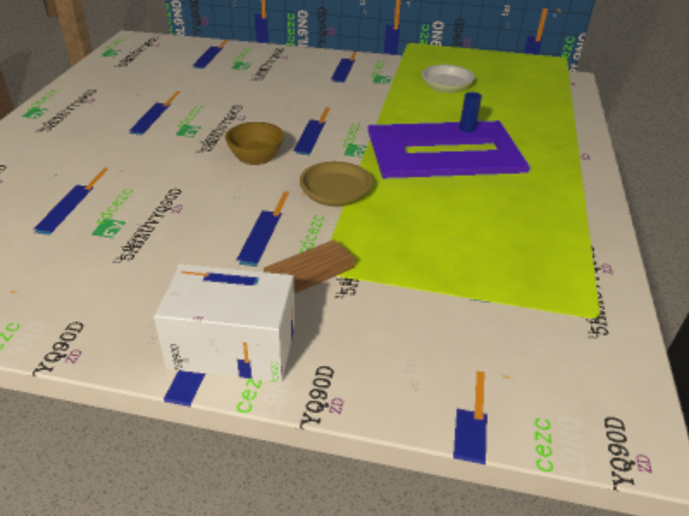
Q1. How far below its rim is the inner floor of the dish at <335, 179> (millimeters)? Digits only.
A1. 10

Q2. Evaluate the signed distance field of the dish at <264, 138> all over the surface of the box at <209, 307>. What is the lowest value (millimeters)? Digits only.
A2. 247

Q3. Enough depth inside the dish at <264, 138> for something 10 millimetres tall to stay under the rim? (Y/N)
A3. Y

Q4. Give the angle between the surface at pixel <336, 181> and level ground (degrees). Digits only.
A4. 1

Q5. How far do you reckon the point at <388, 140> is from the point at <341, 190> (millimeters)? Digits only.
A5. 121

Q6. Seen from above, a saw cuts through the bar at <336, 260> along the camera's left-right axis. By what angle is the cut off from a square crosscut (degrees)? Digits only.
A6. 53

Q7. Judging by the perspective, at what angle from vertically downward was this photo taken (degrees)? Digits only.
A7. 51

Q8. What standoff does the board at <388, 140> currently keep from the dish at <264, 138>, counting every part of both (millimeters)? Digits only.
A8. 110

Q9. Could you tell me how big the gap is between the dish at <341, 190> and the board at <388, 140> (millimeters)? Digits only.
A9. 20

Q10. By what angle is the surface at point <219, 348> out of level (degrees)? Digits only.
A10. 90

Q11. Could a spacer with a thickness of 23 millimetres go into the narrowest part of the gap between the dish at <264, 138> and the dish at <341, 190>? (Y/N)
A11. Y

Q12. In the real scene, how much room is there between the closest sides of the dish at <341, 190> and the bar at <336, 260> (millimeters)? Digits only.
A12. 67

